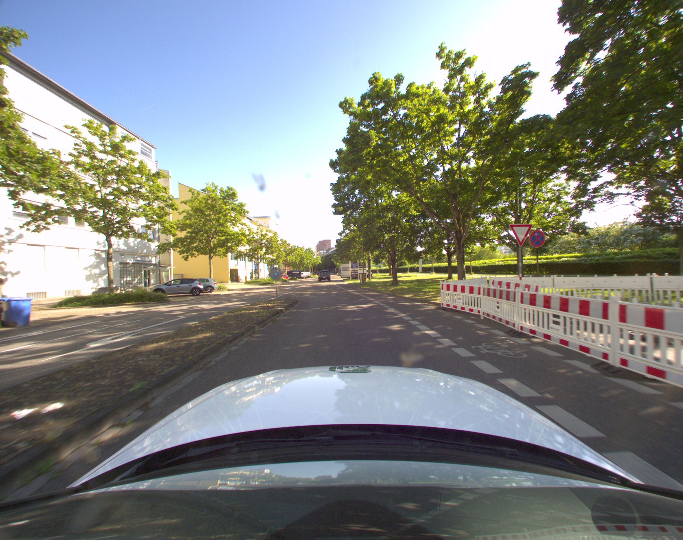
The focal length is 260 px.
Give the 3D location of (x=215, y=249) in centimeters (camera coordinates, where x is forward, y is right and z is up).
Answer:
(2706, -1381, 201)

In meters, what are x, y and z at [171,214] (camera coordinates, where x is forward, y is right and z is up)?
(16.45, -11.23, 3.42)

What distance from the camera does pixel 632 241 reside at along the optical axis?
1450 inches

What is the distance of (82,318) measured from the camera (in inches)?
440

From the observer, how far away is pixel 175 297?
2057 cm

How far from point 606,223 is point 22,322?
216ft

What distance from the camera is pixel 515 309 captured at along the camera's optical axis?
6000mm

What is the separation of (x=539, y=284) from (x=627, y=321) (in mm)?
6336

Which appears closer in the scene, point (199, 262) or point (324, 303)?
point (324, 303)

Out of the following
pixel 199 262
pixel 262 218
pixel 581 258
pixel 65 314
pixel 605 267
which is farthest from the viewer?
pixel 262 218

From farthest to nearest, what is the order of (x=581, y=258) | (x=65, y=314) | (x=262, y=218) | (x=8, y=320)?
(x=262, y=218) > (x=581, y=258) > (x=65, y=314) > (x=8, y=320)

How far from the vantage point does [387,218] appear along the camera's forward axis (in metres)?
24.1

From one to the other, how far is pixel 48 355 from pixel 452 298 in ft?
43.5

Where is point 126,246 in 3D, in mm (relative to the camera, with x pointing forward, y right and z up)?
(24557, -21170, 2035)

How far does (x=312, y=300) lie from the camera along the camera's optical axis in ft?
44.5

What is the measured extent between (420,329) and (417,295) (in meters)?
8.25

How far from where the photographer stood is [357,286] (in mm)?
25786

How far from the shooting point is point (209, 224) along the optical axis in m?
26.8

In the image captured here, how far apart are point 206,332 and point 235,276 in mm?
47373

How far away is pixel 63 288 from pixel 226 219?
1294 centimetres

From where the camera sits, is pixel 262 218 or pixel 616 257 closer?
pixel 616 257

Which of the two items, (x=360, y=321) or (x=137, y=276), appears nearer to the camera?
(x=360, y=321)

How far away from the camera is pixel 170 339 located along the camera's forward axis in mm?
5432
